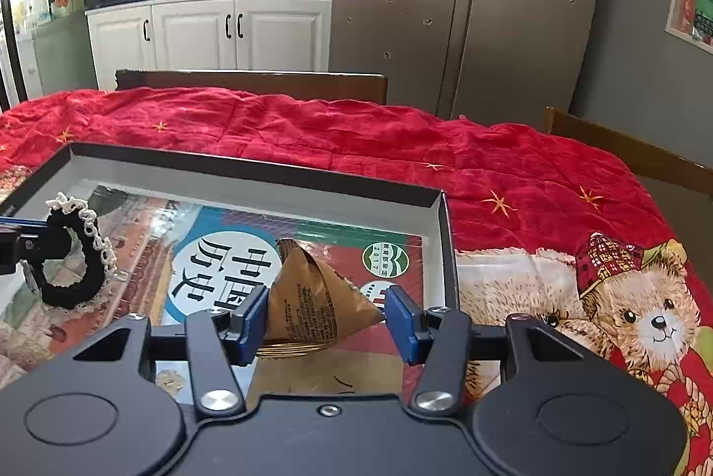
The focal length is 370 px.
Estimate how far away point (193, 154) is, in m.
0.255
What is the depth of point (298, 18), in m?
1.415
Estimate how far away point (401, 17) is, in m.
1.047
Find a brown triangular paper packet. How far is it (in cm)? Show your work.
Position in the image: (313, 304)
Opposite edges: (270, 289), (366, 297)
Span in the image = √((366 − 270)² + (297 − 289)²) = 96 px
True span ≈ 3.5 cm
Distance from the camera = focal length × true span ÷ span in the image = 370 × 3.5 ÷ 96 = 13.5 cm
